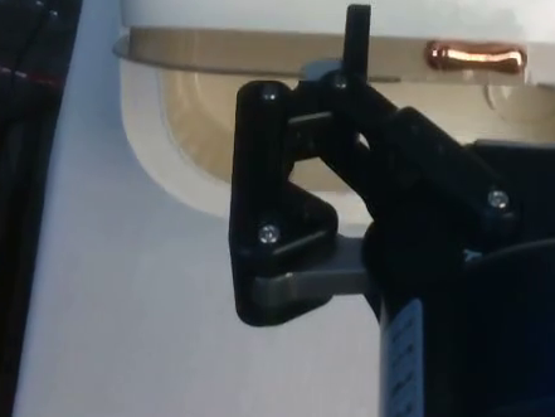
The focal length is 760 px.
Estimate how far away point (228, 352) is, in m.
0.636
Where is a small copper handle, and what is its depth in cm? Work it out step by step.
Position in the image: (505, 58)
Opposite edges: (424, 55), (525, 59)
Span in pixels = √((525 − 424)² + (59 − 55)²) = 101 px
Actual span ≈ 4.4 cm
Distance from the camera = focal length × actual span / span in pixels = 760 × 4.4 / 101 = 33.1 cm
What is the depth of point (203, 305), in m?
0.626
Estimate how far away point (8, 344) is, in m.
1.340
